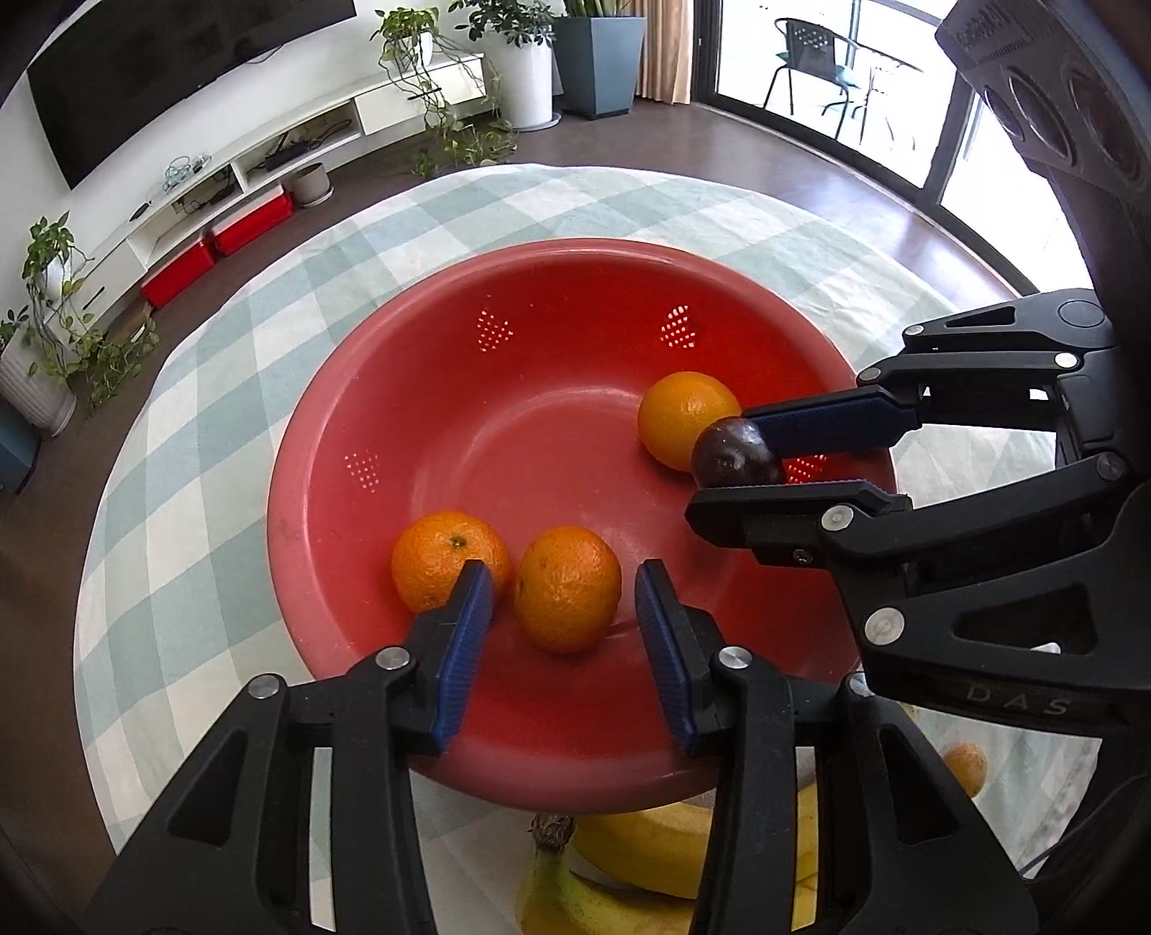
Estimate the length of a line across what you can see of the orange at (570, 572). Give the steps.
Physical size ≈ 3.8 cm
Endpoints: (556, 654), (578, 526)
Apparent size = √((578 − 556)² + (654 − 526)²) = 130 px
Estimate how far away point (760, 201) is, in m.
0.297
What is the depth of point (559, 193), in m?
0.306
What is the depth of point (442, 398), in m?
0.180
